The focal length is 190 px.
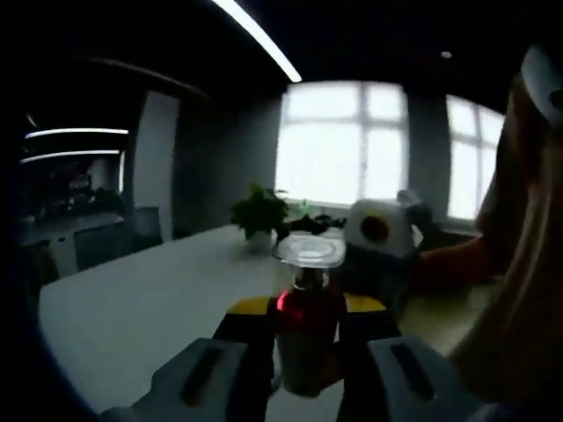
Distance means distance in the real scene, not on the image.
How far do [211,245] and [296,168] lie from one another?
5.418 feet

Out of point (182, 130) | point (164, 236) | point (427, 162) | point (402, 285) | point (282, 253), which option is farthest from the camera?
point (182, 130)

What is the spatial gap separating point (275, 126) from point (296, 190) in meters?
0.950

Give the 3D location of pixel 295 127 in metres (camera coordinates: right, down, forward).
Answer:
(-0.060, -1.193, 2.308)

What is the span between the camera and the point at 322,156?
2.290m

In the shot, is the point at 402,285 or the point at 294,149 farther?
the point at 294,149

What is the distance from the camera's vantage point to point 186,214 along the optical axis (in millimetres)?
2975

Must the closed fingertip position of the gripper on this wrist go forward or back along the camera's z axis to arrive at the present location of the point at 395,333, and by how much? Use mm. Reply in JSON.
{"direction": "back", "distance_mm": 64}

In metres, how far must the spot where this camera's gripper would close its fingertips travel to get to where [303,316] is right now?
0.034

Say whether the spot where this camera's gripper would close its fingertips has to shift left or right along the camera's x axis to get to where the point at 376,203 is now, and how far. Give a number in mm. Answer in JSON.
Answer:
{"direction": "right", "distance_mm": 71}

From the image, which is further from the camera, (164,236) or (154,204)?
(164,236)

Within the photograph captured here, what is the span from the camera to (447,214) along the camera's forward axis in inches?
72.14

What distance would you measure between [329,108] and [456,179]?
75.34 inches

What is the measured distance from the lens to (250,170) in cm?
254.5

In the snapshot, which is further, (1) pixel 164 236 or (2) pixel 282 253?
(1) pixel 164 236

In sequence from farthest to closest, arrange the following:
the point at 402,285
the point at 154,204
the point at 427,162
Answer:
1. the point at 154,204
2. the point at 427,162
3. the point at 402,285

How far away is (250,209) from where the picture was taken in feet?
3.364

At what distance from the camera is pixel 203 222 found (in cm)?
291.7

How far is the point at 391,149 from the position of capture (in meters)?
2.003

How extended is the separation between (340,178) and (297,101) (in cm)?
122.5

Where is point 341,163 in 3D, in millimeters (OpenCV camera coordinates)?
(527, -663, 2235)

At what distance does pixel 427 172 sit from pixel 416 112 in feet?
2.577

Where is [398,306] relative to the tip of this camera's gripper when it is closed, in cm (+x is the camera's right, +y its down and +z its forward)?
(8.6, 2.6, 0.5)

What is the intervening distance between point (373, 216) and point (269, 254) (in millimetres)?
912

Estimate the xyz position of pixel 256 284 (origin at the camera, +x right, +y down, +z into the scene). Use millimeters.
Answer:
(-171, 271, 694)

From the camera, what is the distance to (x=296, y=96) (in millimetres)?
2217

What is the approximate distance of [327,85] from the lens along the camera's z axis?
206.6 centimetres
